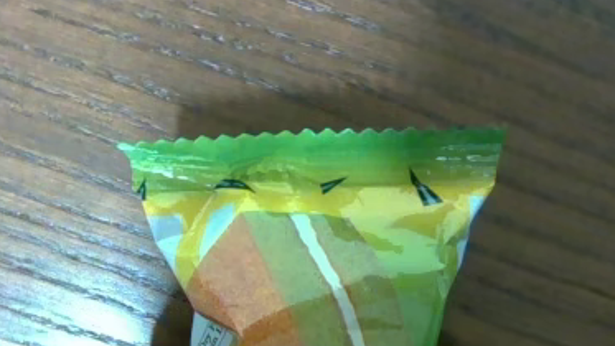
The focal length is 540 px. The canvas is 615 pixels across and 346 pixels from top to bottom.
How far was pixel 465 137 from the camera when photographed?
82 mm

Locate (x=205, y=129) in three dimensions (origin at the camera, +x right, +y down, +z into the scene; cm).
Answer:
(-1.9, -0.8, 9.9)

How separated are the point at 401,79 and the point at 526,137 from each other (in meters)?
0.026

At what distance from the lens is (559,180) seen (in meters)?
0.102

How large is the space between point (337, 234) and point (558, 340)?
0.055m

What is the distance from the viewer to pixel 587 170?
0.102m

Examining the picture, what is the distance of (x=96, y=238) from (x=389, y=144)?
0.057 metres

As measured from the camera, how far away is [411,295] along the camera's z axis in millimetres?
78

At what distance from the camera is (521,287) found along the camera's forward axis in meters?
0.101

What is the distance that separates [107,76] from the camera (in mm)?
99

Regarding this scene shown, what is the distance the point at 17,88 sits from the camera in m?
0.098

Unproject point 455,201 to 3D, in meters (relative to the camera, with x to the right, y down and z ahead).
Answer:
(0.022, 0.004, 0.080)

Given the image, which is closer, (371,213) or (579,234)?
(371,213)

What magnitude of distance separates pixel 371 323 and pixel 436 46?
0.054m

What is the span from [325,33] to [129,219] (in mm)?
50

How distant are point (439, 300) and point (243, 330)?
0.030 meters

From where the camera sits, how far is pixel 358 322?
0.075m

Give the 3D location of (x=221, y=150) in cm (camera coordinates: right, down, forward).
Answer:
(-1.3, -0.3, 8.1)

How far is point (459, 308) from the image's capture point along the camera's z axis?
10.0cm

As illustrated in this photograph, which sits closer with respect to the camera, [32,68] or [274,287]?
[274,287]
